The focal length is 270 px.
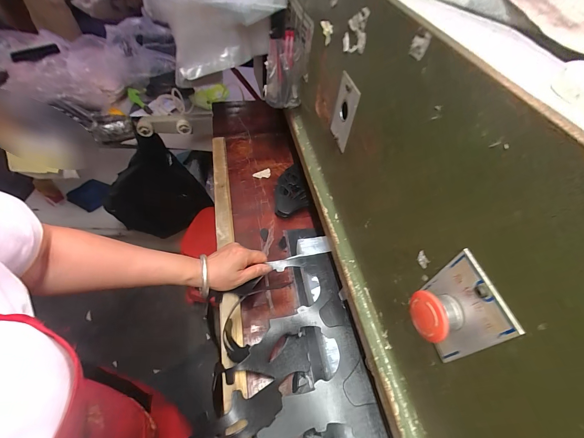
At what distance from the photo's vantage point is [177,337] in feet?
4.057

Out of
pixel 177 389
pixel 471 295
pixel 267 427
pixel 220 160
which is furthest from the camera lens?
pixel 177 389

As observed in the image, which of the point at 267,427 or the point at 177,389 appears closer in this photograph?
the point at 267,427

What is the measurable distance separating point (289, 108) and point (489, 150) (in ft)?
1.502

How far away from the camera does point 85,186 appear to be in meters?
1.174

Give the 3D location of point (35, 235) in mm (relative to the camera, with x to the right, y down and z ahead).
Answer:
(-280, 17, 296)

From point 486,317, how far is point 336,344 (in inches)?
9.30

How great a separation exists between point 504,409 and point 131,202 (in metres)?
1.126

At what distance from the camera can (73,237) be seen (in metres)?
0.349

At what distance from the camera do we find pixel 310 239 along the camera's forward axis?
1.612 ft

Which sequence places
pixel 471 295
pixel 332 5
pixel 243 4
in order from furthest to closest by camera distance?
1. pixel 243 4
2. pixel 332 5
3. pixel 471 295

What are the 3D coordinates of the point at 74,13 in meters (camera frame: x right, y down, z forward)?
(-1.560, -1.476, 1.950)

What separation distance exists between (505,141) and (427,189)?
0.076 meters

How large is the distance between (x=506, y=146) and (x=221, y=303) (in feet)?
1.340

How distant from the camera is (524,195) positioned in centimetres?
15.6

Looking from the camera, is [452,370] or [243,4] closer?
[452,370]

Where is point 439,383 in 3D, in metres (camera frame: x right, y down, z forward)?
(0.132, 0.148, 0.243)

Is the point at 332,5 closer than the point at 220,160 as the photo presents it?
Yes

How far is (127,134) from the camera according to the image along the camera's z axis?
780 mm

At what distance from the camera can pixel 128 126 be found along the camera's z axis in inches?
30.28

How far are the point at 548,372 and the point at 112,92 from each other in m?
1.329

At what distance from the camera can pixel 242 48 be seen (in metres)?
0.550

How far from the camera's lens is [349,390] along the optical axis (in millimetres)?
347
